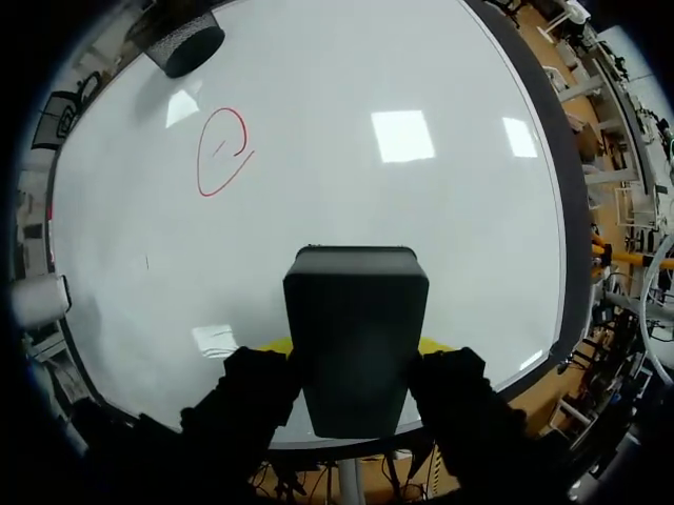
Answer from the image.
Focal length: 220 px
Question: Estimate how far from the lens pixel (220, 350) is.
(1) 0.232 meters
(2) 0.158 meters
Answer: (2)

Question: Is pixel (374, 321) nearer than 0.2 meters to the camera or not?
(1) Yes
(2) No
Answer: (1)

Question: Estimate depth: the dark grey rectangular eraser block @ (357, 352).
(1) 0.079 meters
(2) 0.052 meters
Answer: (1)

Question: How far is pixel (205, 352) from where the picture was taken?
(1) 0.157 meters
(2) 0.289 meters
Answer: (1)

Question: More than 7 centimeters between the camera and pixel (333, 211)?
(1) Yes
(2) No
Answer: (1)

